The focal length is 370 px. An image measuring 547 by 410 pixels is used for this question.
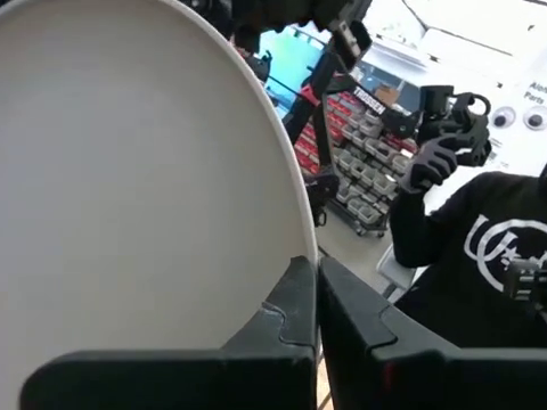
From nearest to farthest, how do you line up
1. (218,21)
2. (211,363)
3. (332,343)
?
(211,363) < (332,343) < (218,21)

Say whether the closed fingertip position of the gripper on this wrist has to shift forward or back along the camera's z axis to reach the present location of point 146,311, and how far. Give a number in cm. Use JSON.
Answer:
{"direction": "forward", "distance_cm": 3.1}

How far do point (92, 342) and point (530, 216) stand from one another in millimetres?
970

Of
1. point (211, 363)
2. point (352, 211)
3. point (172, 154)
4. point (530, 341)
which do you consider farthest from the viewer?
point (352, 211)

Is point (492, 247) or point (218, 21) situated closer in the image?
point (218, 21)

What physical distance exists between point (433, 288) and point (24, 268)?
977 millimetres

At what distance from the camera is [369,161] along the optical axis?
140.54 inches

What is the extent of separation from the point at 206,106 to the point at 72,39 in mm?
58

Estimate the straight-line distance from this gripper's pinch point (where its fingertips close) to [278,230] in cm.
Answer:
2.0

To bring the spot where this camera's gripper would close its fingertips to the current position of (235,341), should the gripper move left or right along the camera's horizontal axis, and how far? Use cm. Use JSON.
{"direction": "left", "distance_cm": 2.0}

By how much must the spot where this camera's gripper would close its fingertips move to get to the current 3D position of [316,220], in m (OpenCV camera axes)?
(0.105, 0.022, 0.910)

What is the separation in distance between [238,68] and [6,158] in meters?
0.103

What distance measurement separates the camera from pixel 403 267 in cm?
102.6

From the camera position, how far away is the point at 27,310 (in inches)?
5.87

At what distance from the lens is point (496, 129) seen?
258.4cm

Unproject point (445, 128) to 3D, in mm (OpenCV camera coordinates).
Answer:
(379, -170, 801)

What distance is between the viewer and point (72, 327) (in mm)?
147

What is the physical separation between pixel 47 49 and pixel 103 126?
0.035 m

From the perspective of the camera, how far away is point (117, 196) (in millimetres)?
141

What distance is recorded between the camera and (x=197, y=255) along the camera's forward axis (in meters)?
0.134

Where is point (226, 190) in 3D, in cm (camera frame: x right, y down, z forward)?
(-1.6, -0.5, 12.7)

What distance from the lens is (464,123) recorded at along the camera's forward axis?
77.9 cm

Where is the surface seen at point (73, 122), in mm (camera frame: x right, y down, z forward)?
(-76, -31, 141)

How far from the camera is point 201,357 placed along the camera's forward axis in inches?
1.40

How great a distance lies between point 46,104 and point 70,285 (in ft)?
0.233

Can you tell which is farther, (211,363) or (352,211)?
(352,211)
